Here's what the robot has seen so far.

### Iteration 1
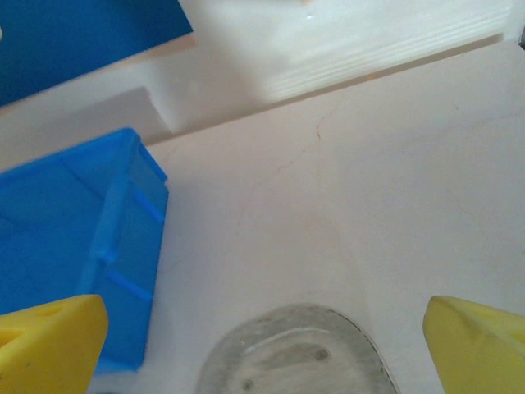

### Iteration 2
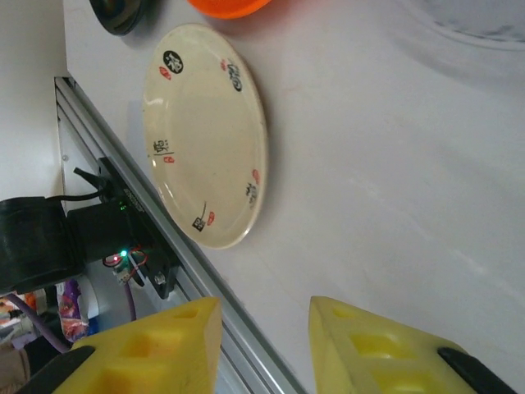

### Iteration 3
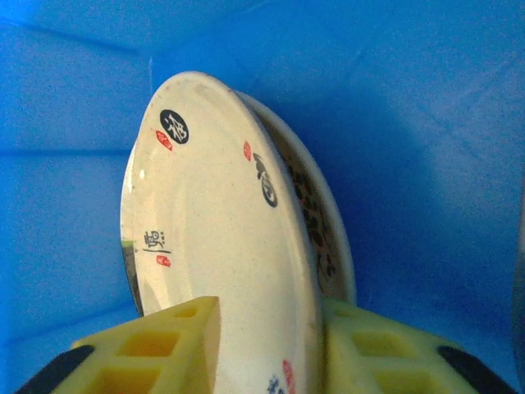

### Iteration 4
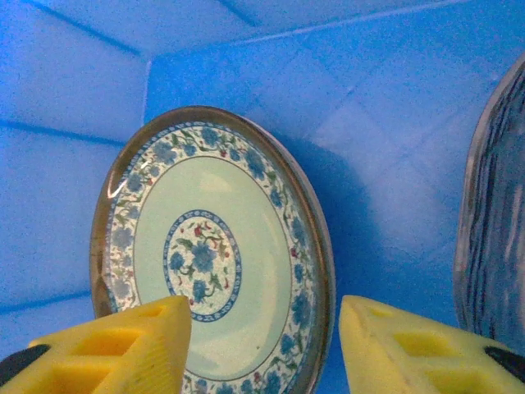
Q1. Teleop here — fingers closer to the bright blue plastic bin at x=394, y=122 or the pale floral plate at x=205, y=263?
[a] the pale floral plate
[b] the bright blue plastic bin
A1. a

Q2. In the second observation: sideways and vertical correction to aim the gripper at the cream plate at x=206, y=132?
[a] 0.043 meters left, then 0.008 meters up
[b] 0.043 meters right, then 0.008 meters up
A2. a

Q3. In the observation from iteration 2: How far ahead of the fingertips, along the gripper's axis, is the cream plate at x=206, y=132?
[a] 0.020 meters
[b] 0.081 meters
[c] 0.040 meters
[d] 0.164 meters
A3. d

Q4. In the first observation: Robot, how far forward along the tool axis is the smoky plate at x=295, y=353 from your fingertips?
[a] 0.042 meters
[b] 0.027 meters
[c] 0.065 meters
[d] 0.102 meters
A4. d

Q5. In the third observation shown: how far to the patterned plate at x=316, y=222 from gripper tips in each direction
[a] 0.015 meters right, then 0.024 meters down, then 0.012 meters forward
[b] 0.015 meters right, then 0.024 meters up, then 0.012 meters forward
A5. b

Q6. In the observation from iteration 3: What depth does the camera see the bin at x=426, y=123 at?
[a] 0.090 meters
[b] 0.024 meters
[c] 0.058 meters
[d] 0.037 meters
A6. a

